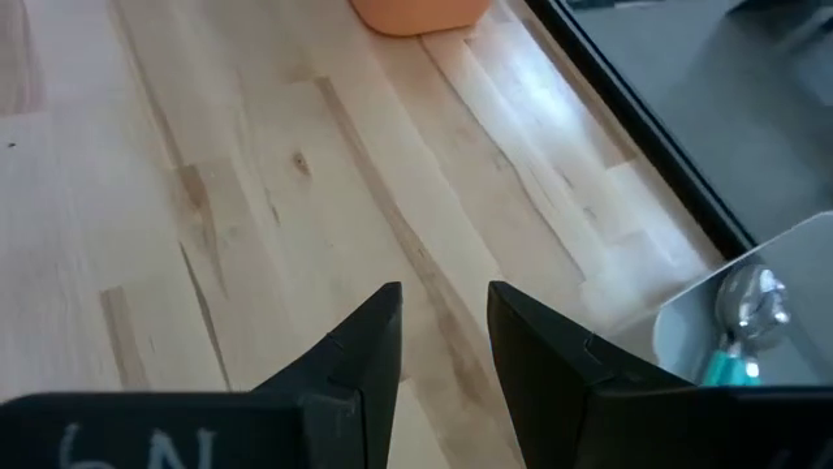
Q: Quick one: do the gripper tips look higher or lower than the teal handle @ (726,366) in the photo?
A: Higher
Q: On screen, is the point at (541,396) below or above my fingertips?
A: Below
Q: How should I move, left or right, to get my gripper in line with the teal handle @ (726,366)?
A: Right
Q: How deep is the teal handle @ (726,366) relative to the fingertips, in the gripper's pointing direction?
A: 12.0 cm
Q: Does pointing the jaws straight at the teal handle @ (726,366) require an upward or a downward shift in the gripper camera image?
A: Down
